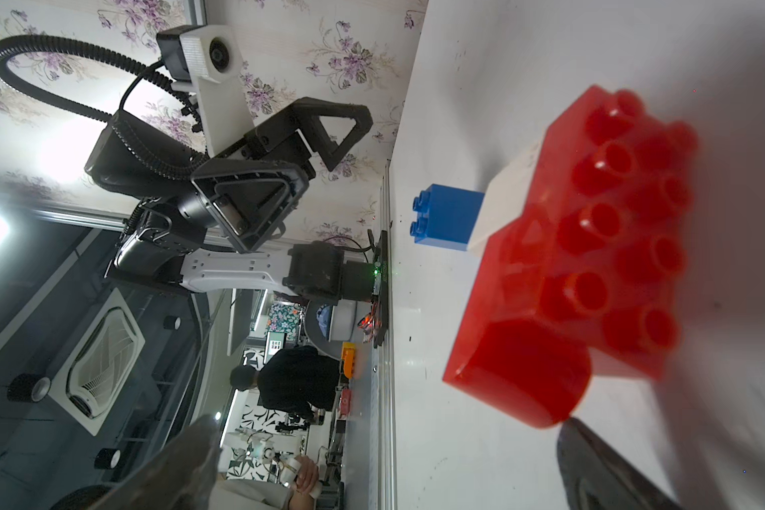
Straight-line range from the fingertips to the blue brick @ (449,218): 0.125 m.
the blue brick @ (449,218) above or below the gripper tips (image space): Above.
